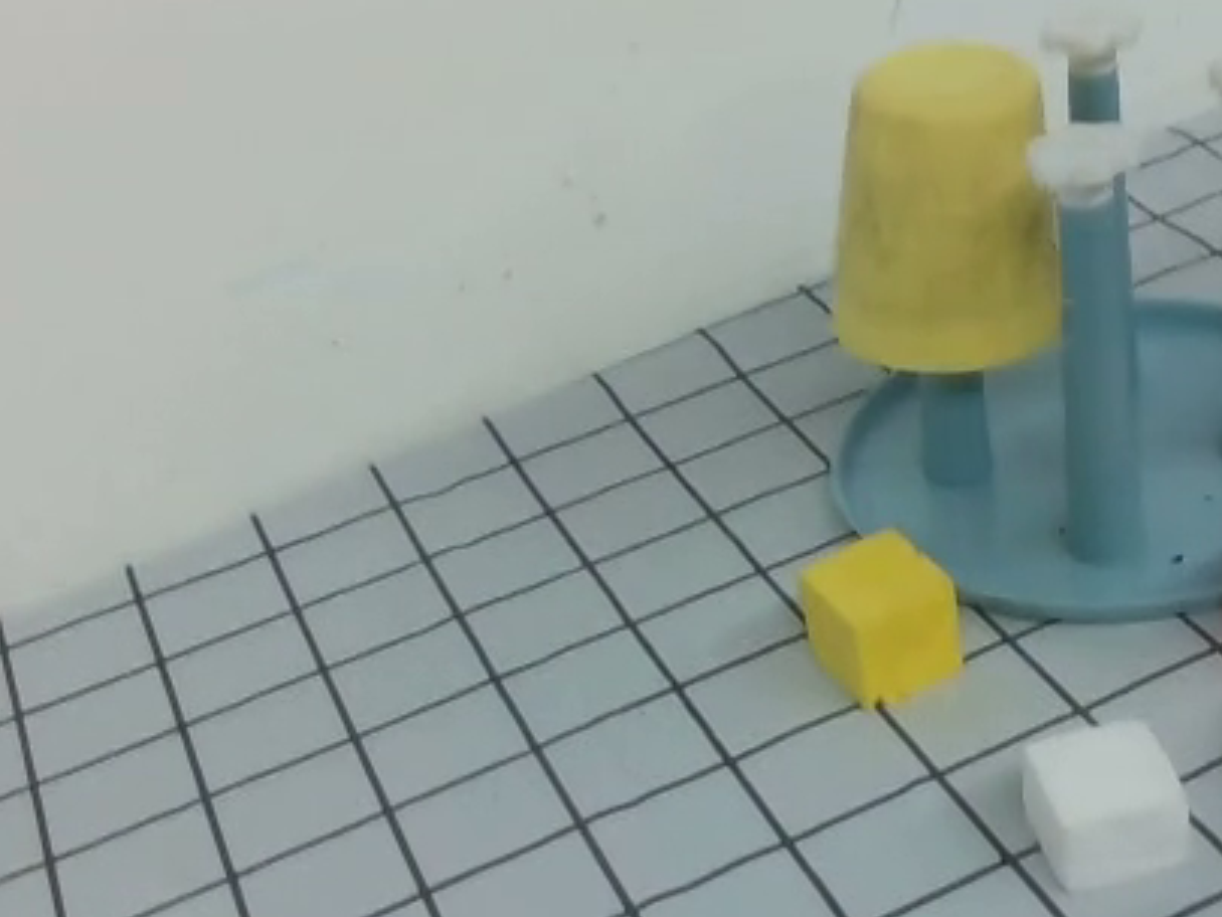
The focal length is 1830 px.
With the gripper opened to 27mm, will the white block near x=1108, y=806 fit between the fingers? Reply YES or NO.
NO
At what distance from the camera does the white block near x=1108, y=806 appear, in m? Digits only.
0.467
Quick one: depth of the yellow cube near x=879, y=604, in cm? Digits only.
53.6
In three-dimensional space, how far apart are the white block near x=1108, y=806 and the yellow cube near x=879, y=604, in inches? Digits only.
4.0
